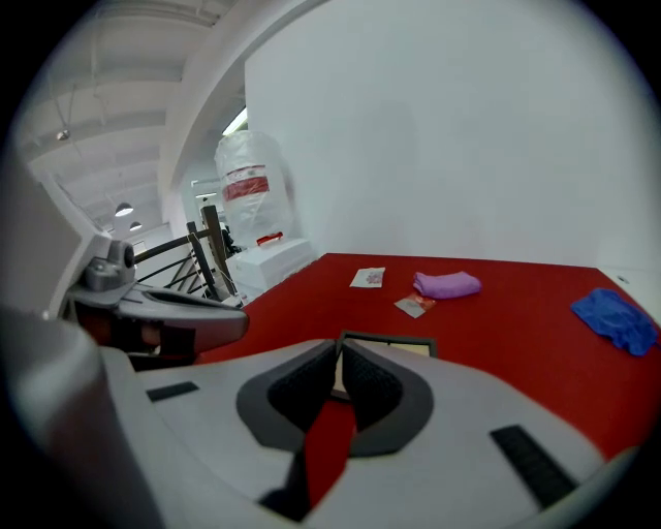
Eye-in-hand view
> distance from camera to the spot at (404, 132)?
39 cm
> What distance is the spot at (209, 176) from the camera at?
329 cm
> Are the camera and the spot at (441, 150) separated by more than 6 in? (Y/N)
Y
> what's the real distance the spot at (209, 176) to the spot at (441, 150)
520 cm
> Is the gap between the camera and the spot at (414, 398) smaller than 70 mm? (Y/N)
Y
